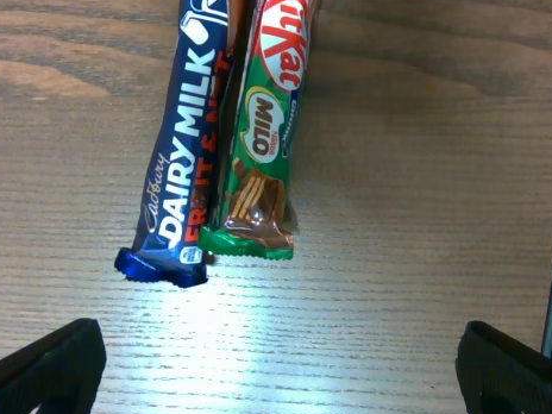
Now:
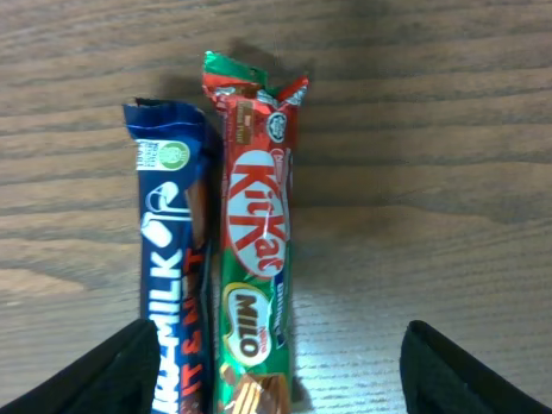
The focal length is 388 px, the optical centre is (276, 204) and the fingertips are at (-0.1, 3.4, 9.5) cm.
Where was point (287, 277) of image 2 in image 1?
[300, 99]
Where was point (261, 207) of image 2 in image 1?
[291, 23]
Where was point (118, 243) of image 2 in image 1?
[146, 56]
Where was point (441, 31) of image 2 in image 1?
out of view
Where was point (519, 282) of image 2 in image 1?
[488, 148]
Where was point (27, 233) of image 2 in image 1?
[59, 33]
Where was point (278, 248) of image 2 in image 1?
[299, 66]
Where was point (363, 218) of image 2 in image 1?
[370, 69]
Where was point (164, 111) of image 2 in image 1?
out of view
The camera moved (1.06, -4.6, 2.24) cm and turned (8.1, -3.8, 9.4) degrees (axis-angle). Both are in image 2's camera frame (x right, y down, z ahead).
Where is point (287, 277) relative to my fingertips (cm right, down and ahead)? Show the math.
In image 1: (300, 99)
Lens distortion: small
With the camera's turn undone = (300, 99) rotated by (-8.1, 3.8, -9.4) degrees = (312, 151)
Shift in y = 151 - 277 = -126 px
Pixels from centre = 151 - 204 = -53 px
Depth = (focal length * move down - pixels from centre * move ahead) / shift = (388 * (-4.6) - (-53) * 2.24) / (-126) = (-1784.8 - (-118.72)) / (-126) = -1666.08 / (-126) = 13.2 cm
Right of the camera = (x - centre x) * depth / focal length = (287 - 276) * 13.2 / 388 = 0.4 cm
Down from the camera = (y - centre y) * depth / focal length = (277 - 204) * 13.2 / 388 = 2.5 cm
From the fingertips = (right, down, depth) - fingertips = (0.4, 2.5, 13.2) - (-0.1, 3.4, 9.5) = (0.5, -0.9, 3.7) cm
Between the fingers? no
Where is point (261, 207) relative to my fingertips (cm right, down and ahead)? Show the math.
In image 1: (291, 23)
Lens distortion: small
With the camera's turn undone = (291, 23) rotated by (-8.1, 3.8, -9.4) degrees = (291, 83)
Shift in y = 83 - 207 = -124 px
Pixels from centre = 83 - 204 = -121 px
Depth = (focal length * move down - pixels from centre * move ahead) / shift = (388 * (-4.6) - (-121) * 2.24) / (-124) = (-1784.8 - (-271.04)) / (-124) = -1513.76 / (-124) = 12.2 cm
Right of the camera = (x - centre x) * depth / focal length = (261 - 276) * 12.2 / 388 = -0.5 cm
Down from the camera = (y - centre y) * depth / focal length = (207 - 204) * 12.2 / 388 = 0.1 cm
From the fingertips = (right, down, depth) - fingertips = (-0.5, 0.1, 12.2) - (-0.1, 3.4, 9.5) = (-0.4, -3.3, 2.7) cm
Between the fingers? no
